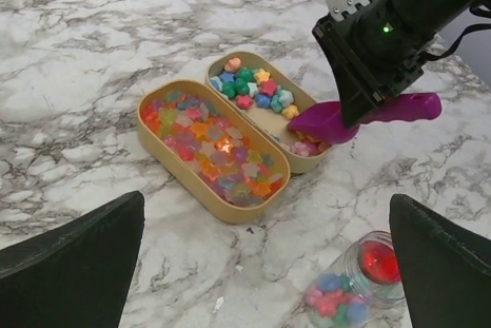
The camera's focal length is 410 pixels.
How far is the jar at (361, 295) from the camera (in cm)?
39.8
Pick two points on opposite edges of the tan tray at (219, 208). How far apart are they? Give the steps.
Real size: about 11.0 cm
Edges: (179, 179), (241, 114)
Size in pixels = sqrt((241 - 179)^2 + (179 - 114)^2) = 90 px
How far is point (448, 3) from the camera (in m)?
0.30
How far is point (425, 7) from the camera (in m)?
0.31
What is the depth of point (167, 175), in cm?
47.2
